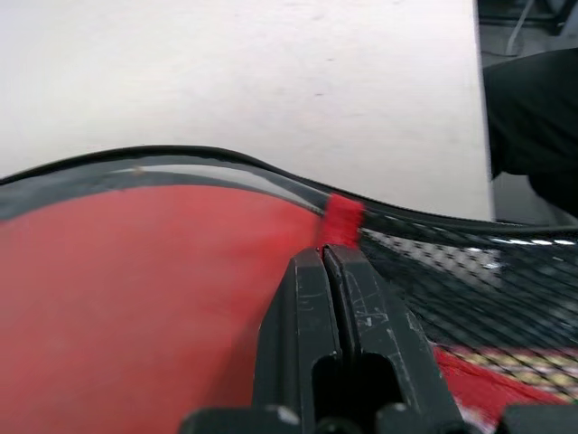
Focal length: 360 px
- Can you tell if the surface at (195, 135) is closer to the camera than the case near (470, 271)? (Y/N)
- N
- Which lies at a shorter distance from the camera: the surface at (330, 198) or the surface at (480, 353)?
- the surface at (480, 353)
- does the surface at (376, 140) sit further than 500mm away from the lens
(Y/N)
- N
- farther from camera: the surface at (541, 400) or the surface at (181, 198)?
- the surface at (181, 198)
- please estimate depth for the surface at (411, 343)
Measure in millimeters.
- approx. 62mm
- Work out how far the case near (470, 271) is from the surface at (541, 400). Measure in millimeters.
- approx. 35mm
